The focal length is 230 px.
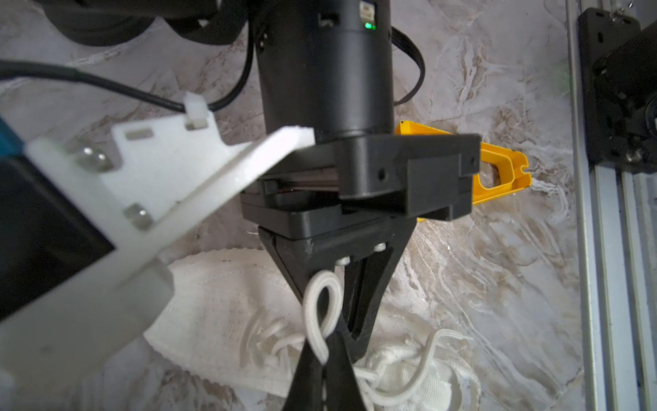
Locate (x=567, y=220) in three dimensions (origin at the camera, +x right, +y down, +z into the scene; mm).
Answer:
(246, 6, 232)

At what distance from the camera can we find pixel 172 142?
0.220 feet

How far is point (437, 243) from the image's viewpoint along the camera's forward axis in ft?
0.714

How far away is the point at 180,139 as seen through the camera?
6.8cm

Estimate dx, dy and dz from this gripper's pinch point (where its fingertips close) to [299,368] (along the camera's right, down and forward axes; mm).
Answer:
(-8, -4, -21)

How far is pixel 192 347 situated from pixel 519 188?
0.998 ft

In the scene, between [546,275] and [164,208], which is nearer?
[164,208]

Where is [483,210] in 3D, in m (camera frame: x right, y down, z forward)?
(0.158, -0.003, 0.228)

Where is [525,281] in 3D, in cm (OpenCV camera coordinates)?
(18.8, 5.8, 21.4)

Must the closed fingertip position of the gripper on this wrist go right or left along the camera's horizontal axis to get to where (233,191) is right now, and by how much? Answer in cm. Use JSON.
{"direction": "left", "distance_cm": 2.4}

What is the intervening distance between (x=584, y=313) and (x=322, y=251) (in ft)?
0.931

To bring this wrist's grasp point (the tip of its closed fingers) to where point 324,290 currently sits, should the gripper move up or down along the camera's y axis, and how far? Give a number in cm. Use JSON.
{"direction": "up", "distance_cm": 2.2}

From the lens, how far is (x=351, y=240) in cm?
8.7

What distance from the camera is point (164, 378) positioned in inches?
6.98

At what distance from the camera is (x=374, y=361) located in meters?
0.127

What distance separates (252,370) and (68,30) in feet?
1.105

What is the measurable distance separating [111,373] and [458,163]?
0.264 meters

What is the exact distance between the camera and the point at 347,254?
0.089 metres

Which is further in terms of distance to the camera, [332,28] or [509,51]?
[509,51]

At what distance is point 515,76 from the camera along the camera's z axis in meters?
0.271

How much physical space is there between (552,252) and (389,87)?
255 mm

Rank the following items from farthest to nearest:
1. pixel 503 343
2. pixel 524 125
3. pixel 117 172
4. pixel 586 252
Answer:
pixel 524 125 > pixel 586 252 > pixel 503 343 > pixel 117 172

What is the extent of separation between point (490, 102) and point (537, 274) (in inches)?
6.97

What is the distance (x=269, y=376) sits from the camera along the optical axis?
0.485 feet

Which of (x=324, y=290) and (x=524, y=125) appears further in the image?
(x=524, y=125)

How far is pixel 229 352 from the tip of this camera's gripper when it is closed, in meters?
0.096

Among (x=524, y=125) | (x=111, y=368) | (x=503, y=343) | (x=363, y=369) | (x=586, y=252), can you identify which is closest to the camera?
(x=363, y=369)
